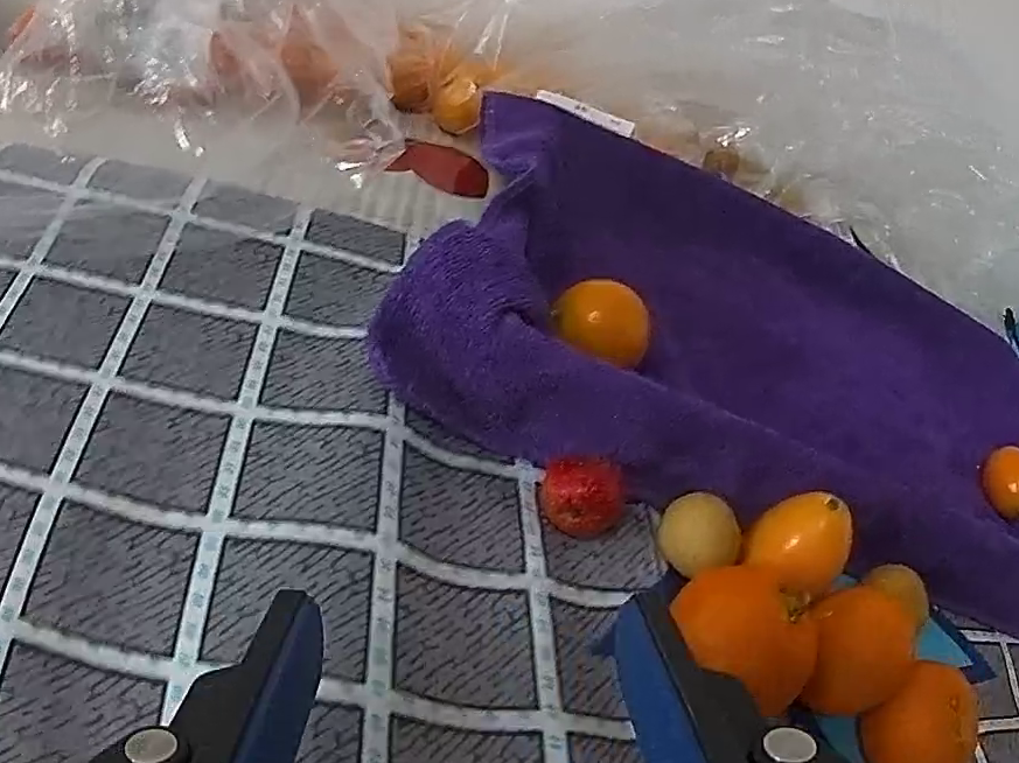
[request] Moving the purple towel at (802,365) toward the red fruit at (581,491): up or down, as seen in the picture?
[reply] down
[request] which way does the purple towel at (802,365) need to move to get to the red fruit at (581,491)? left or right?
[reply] left
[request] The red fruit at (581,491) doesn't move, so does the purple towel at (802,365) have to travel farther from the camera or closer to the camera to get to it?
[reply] closer
